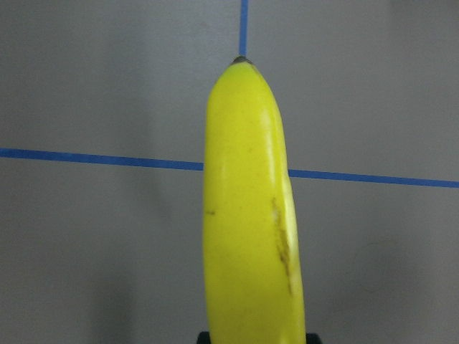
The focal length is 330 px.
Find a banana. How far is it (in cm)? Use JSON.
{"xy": [252, 271], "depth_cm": 11.7}
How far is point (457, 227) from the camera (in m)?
0.52
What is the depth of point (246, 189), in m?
0.12
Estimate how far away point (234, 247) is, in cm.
12.0
